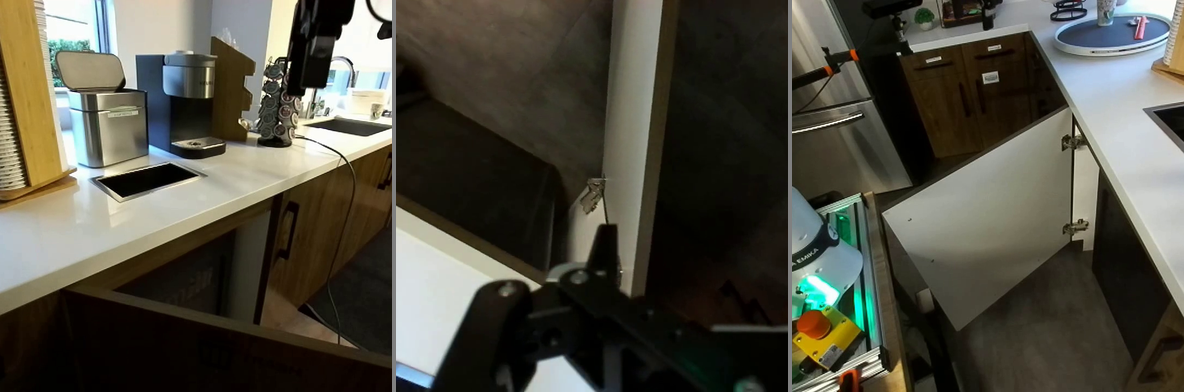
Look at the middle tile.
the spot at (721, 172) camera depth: 132 cm
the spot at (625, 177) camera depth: 67 cm
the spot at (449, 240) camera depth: 47 cm
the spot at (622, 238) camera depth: 67 cm
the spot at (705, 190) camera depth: 135 cm
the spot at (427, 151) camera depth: 95 cm
